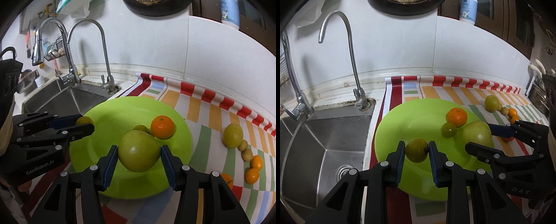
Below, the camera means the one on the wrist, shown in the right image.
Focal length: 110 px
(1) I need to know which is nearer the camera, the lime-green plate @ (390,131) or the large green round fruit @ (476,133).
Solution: the large green round fruit
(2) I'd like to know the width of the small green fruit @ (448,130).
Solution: about 0.028 meters
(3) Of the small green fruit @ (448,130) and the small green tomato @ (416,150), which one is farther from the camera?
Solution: the small green fruit
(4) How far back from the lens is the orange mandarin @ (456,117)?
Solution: about 0.193 meters
